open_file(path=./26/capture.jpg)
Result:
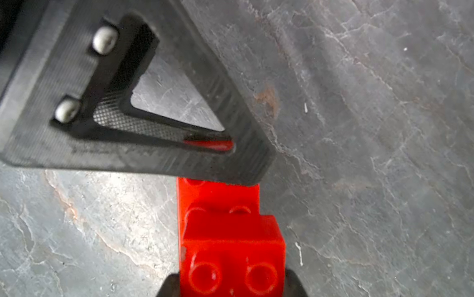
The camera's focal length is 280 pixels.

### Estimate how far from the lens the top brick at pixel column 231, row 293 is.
The camera sees the top brick at pixel column 231, row 293 at a depth of 3 inches.

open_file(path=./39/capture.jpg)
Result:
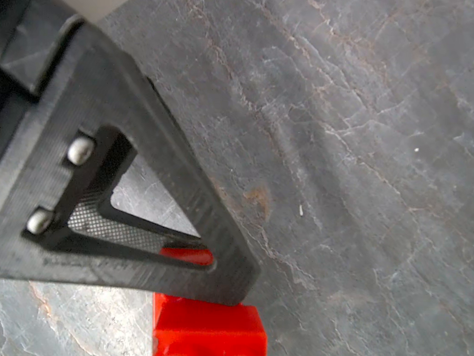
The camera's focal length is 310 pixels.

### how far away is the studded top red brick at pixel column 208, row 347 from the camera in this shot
From where the picture was taken, the studded top red brick at pixel column 208, row 347 is about 3 inches away.

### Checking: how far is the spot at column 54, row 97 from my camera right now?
The z-distance from the camera to the spot at column 54, row 97 is 3 inches.

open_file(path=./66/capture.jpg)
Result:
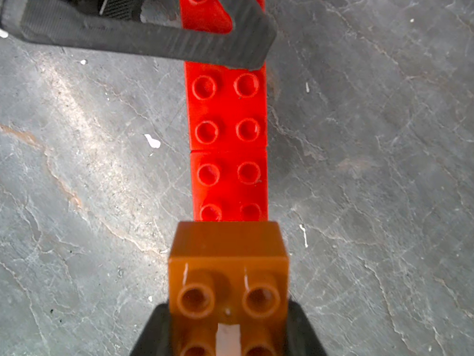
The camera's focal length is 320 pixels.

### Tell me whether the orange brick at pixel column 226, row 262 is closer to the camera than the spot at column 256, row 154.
yes

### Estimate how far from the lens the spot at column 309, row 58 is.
The estimated depth of the spot at column 309, row 58 from the camera is 8 inches.

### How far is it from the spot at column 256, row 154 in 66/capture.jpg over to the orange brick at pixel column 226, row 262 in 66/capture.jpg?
The segment joining the spot at column 256, row 154 in 66/capture.jpg and the orange brick at pixel column 226, row 262 in 66/capture.jpg has a length of 2 inches.

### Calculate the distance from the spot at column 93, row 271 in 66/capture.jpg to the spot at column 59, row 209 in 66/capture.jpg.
The spot at column 93, row 271 in 66/capture.jpg and the spot at column 59, row 209 in 66/capture.jpg are 2 inches apart.

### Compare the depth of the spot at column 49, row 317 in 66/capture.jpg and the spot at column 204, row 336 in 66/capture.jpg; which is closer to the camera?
Of the spot at column 204, row 336 in 66/capture.jpg and the spot at column 49, row 317 in 66/capture.jpg, the one nearer the lens is the spot at column 204, row 336 in 66/capture.jpg.

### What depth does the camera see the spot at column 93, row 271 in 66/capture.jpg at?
The spot at column 93, row 271 in 66/capture.jpg has a depth from the camera of 9 inches.

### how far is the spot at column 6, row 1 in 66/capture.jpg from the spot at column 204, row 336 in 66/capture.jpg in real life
In the real scene, the spot at column 204, row 336 in 66/capture.jpg and the spot at column 6, row 1 in 66/capture.jpg are separated by 4 inches, point to point.

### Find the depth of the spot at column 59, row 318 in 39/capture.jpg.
The camera is separated from the spot at column 59, row 318 in 39/capture.jpg by 7 inches.

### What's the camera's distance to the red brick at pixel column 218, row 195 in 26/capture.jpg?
Relative to the camera, the red brick at pixel column 218, row 195 in 26/capture.jpg sits at a depth of 4 inches.

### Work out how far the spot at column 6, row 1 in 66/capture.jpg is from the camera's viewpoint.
The spot at column 6, row 1 in 66/capture.jpg appears at a camera distance of 3 inches.

